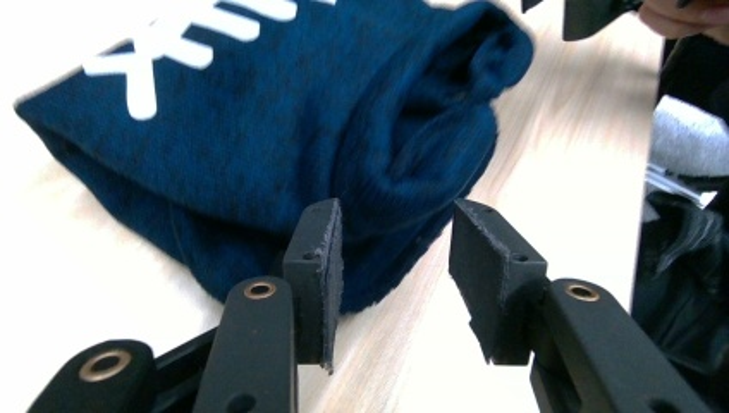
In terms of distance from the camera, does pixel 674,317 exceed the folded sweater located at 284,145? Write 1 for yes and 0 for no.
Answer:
1
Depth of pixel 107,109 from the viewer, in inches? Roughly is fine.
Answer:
Roughly 6 in
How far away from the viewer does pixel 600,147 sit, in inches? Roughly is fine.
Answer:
Roughly 10 in
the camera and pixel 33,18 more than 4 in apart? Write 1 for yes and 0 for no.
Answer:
1
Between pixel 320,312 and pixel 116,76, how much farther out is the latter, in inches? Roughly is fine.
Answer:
Roughly 3 in
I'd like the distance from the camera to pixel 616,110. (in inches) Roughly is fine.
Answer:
Roughly 11 in
